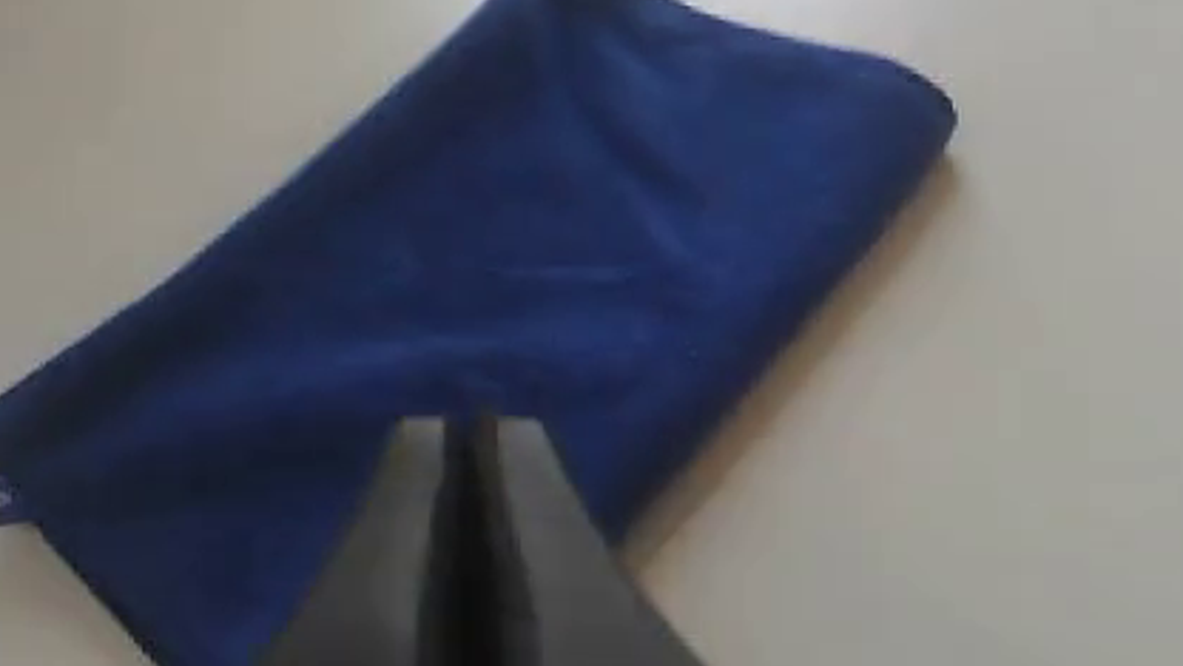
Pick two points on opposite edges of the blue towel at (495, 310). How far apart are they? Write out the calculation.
Actual span ~ 29.1 cm
Opposite edges: (123, 620), (815, 46)
Span in pixels = sqrt((815 - 123)**2 + (620 - 46)**2) = 899 px
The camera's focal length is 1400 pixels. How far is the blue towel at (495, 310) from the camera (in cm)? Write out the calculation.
Distance = focal length * actual span / span in pixels = 1400 * 29.1 / 899 = 45.3 cm
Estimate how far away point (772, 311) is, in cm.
41.7
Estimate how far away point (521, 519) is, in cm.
9.6
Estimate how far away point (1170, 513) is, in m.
0.369
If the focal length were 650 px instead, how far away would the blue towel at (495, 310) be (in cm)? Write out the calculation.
Distance = focal length * actual span / span in pixels = 650 * 29.1 / 899 = 21.0 cm
